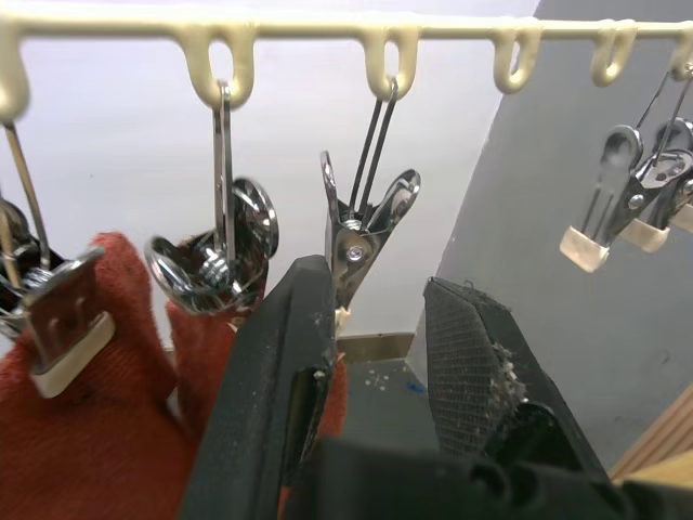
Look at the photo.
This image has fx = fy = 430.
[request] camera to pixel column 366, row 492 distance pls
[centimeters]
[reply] It's about 4.5 cm away.
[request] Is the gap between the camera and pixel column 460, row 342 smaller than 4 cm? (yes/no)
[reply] No.
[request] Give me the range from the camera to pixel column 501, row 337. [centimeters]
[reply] It's roughly 7.5 cm from the lens.
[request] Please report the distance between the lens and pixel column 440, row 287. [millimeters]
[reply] Approximately 100 mm.
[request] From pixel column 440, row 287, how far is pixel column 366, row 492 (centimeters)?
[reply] Looks like 6.1 cm.
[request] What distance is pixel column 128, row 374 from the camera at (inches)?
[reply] Looks like 4.6 in.
